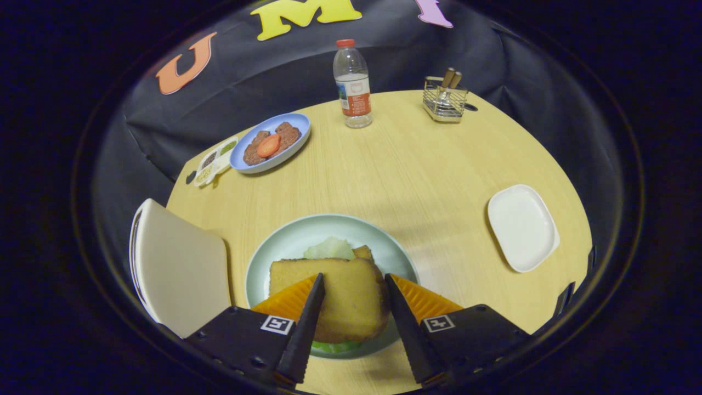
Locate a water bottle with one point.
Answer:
(352,82)

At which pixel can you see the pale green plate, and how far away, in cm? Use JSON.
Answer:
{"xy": [286, 241], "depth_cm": 21.0}

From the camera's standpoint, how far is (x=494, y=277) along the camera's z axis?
147 mm

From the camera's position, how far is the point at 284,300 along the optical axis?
0.293 feet

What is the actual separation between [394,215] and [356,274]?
115 mm

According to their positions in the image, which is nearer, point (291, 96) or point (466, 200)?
point (466, 200)

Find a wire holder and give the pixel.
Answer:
(443, 99)

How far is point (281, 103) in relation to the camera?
1.687ft

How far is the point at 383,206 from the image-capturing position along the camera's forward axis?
0.237 metres

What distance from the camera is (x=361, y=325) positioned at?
9.9cm

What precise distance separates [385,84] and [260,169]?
587 mm

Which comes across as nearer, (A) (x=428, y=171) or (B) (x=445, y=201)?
(B) (x=445, y=201)

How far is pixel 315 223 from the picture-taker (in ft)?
0.707

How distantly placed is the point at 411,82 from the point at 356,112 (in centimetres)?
46.5

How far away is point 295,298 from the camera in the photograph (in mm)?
96

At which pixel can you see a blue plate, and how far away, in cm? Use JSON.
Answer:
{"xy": [296, 124], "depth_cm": 38.4}

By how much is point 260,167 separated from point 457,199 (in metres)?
0.343

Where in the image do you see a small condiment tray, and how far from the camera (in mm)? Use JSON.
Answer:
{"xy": [215, 161], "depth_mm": 363}

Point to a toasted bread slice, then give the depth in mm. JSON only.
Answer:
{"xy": [351, 298], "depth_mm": 117}

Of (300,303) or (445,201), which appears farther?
(445,201)

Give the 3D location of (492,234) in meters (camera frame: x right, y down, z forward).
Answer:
(0.188, 0.053, 0.184)

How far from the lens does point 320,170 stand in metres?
0.297

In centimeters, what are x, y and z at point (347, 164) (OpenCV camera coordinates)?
(-1.5, -7.3, 29.8)
